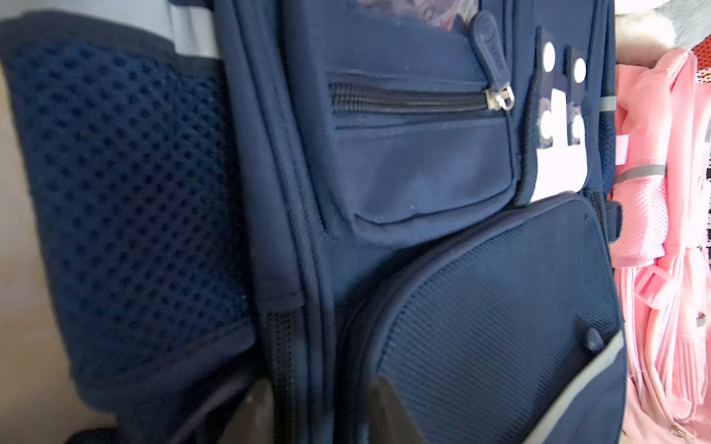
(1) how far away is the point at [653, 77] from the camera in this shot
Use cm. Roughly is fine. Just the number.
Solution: 34
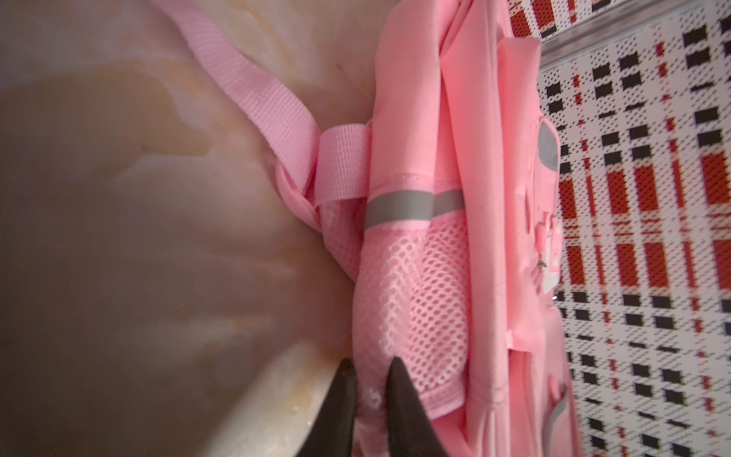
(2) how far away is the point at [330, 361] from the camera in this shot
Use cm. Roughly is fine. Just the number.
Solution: 12
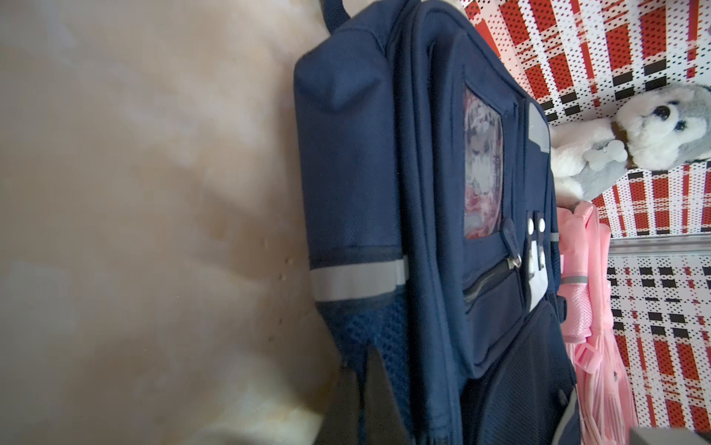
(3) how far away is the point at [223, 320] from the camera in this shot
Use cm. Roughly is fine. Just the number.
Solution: 10
